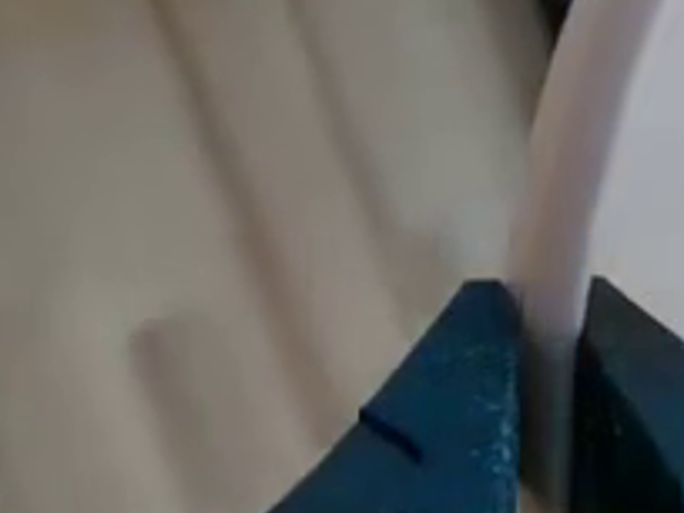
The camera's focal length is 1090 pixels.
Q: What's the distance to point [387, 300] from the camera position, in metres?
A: 0.379 m.
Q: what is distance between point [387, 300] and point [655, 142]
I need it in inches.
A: 10.5 in.
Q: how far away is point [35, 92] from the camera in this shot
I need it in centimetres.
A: 33.7 cm.
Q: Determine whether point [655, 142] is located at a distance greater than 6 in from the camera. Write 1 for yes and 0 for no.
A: 0
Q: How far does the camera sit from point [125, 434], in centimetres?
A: 34.6 cm.
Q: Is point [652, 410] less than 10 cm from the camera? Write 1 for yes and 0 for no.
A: 1
